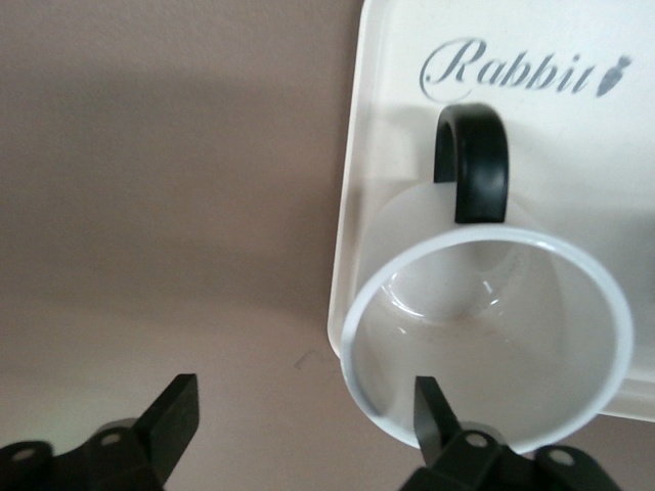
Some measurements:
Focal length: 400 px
Quick one: depth of the tray at pixel (565,69)?
1: 0.373 metres
2: 0.171 metres
-> 2: 0.171 metres
Quick one: depth of the cup at pixel (501,311)?
1: 0.212 metres
2: 0.125 metres
-> 1: 0.212 metres
Quick one: depth of the black handle at pixel (472,155)?
1: 0.047 metres
2: 0.199 metres
3: 0.076 metres
4: 0.123 metres
-> 4: 0.123 metres
In this wrist-cam shot, is the cup at pixel (501,311) on the left or the right side of the fingers?
1: left
2: right
-> 2: right
Quick one: lateral offset from the jaws to the tray at pixel (565,69)?
1: 0.112 metres to the right
2: 0.112 metres to the left
-> 1: 0.112 metres to the right
image from the wrist: is it up or down to get on the cup at pixel (501,311)
1: down
2: up
-> 2: up
The black handle at pixel (472,155): how far above or below the gripper axis, as the wrist camera sees it?
1: 0.095 metres down
2: 0.095 metres up
-> 2: 0.095 metres up
